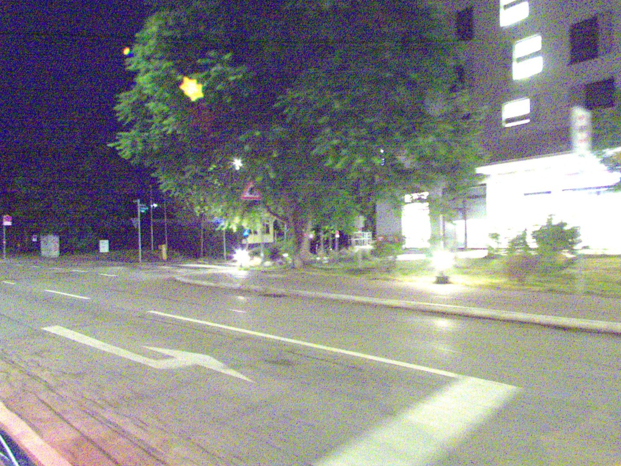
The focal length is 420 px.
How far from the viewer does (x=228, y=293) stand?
11353 mm

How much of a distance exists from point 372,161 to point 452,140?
218 centimetres

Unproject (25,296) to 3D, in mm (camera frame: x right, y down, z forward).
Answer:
(-7500, 1625, 11556)

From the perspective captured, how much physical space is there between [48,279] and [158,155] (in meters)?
7.32

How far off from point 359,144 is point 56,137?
33368 millimetres

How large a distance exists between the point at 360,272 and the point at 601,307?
7959 millimetres

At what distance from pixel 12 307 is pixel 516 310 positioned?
10.4 m

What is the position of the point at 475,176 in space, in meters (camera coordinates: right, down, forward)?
(5.50, -1.83, 13.66)

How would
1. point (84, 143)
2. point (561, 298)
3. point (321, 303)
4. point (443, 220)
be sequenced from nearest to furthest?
point (561, 298)
point (321, 303)
point (443, 220)
point (84, 143)

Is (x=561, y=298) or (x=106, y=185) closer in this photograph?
(x=561, y=298)

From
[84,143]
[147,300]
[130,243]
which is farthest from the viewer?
[130,243]

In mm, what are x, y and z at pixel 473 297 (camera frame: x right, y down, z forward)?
(3350, 1295, 8398)

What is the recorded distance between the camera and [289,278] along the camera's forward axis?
12713 millimetres

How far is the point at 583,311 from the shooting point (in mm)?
6730

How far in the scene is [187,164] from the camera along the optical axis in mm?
14315

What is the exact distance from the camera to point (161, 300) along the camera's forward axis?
10.0 meters

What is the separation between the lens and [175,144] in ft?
46.5

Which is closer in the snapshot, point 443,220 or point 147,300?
point 147,300

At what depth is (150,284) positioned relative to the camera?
1403 centimetres

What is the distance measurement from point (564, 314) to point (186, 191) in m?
11.7

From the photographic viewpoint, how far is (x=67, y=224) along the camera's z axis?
3176 centimetres

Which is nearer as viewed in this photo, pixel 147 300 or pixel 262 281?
pixel 147 300

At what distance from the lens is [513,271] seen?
9613 millimetres
